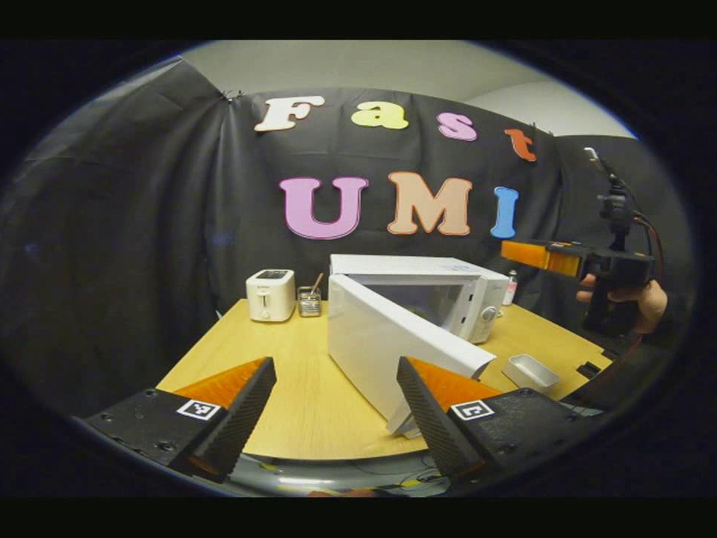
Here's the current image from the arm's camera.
* **the microwave door near (383, 351) vs the toaster near (270, 294) farther:** The toaster
* **point (261, 349) or point (525, 202) farther away:** Point (525, 202)
* **distance from camera to point (440, 382):** 11.1 centimeters
